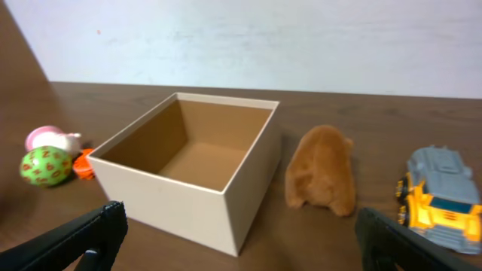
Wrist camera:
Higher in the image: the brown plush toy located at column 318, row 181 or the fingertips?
the brown plush toy located at column 318, row 181

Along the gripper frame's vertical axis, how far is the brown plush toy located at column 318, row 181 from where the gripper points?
3.7 inches down

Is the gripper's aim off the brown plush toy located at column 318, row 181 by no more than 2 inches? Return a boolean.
false

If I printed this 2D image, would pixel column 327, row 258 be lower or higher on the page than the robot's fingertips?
lower

